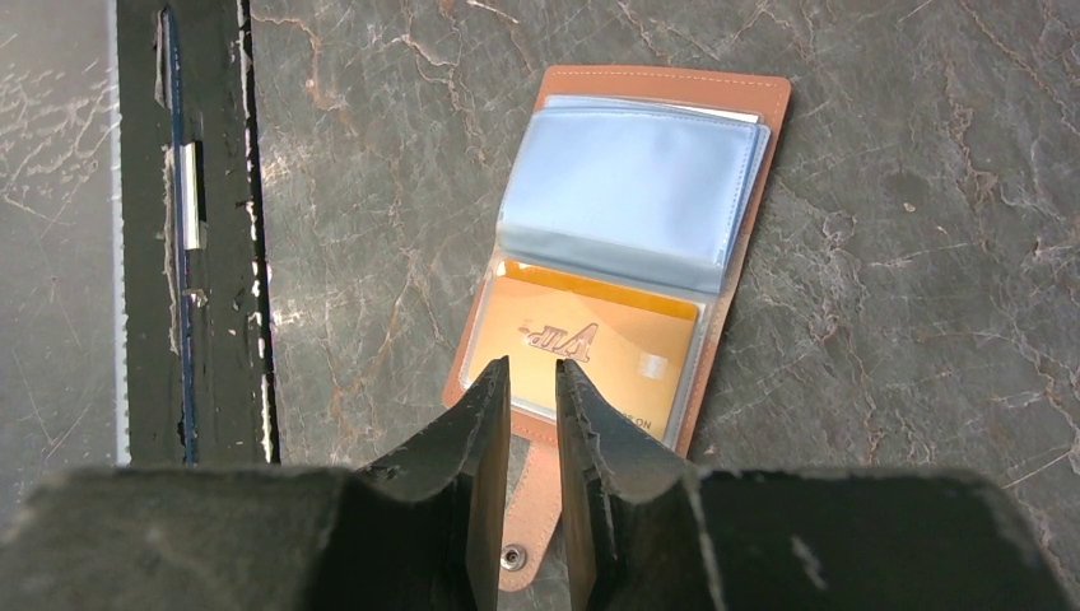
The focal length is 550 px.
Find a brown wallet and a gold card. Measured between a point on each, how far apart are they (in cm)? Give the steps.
Brown wallet: at (752, 94), depth ≈ 20.2 cm
Gold card: at (557, 315), depth ≈ 22.1 cm
Gap across the image ≈ 10.8 cm
Depth gap = 22.1 − 20.2 = 1.9 cm
Total distance = √(gap across the image² + depth gap²) = √(10.8² + 1.9²) = 11.0 cm
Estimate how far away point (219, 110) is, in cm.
33.6
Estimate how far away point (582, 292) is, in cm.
21.7
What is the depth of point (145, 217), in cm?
34.9
